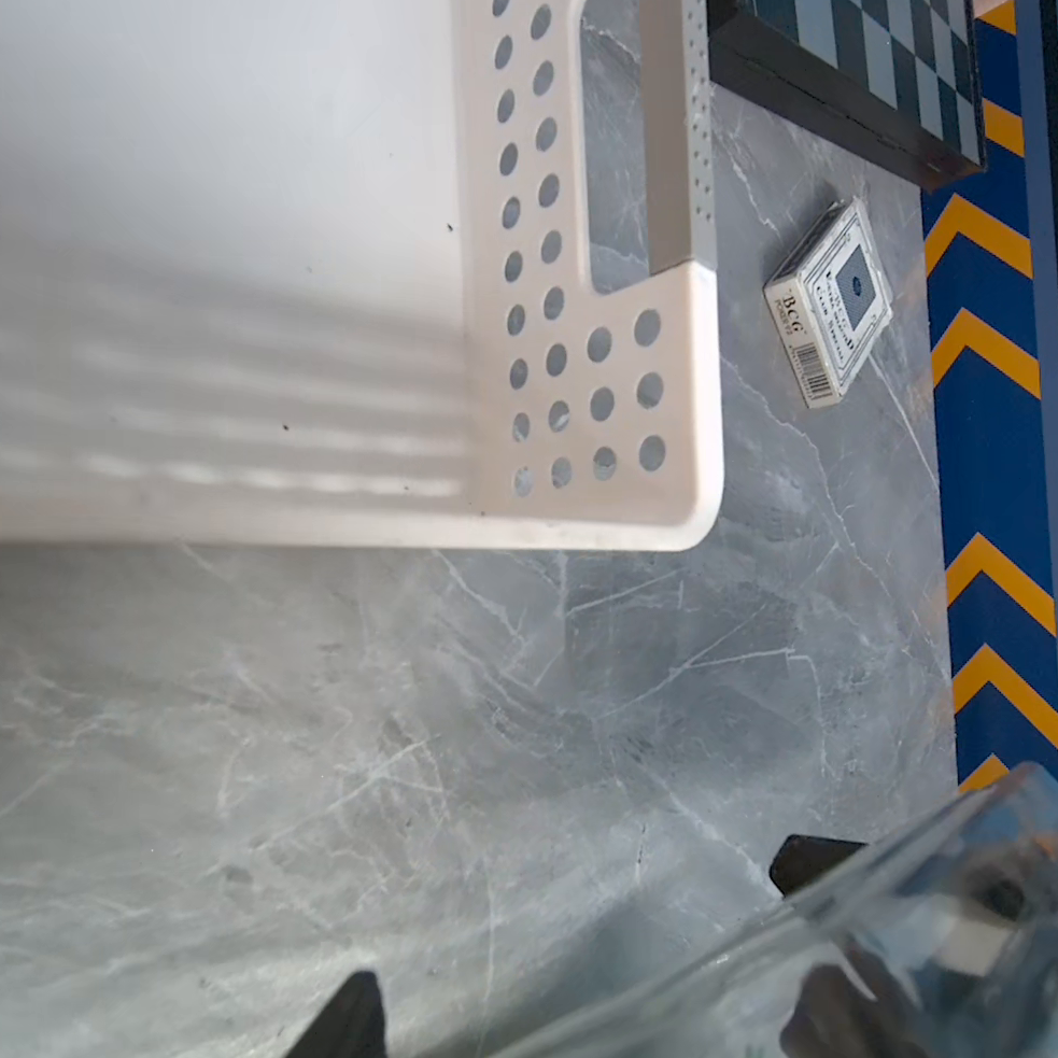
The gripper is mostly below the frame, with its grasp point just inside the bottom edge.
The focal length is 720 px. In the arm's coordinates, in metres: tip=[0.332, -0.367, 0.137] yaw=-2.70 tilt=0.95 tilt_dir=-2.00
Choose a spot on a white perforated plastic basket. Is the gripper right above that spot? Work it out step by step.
White perforated plastic basket: pixel (52, 249)
Where the gripper would land: (246, 852)
Offset right in the image: about -0.045 m
Offset up in the image: about 0.122 m
Image right, in the arm's axes = (cos(yaw), sin(yaw)) = (cos(-2.70), sin(-2.70)) = (-0.904, -0.427)
Image up, in the arm's axes = (-sin(yaw), cos(yaw)) = (0.427, -0.904)
Move = offset right * image right + offset up * image up = -0.045 * (-0.904, -0.427) + 0.122 * (0.427, -0.904) = (0.093, -0.091) m
Target = tip + move = (0.332, -0.367) + (0.093, -0.091) = (0.425, -0.458) m
Length of the move = sqrt(0.093^2 + (-0.091)^2) = 0.130 m
Lined up (within 0.02 m)? 0.130 >= 0.02, so no
